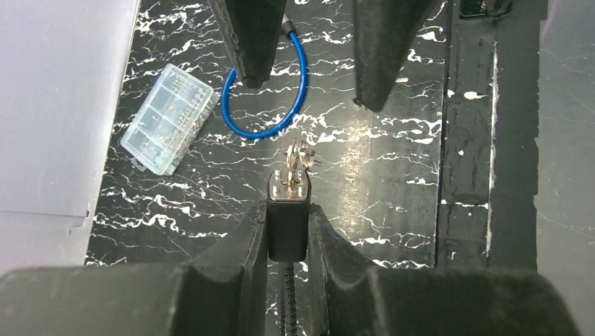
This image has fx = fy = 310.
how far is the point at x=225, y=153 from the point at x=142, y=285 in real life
23 in
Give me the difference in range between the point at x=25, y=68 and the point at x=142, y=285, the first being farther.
21 in
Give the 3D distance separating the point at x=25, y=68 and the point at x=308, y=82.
21 in
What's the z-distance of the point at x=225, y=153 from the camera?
24 in
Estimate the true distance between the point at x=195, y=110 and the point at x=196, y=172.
5 in
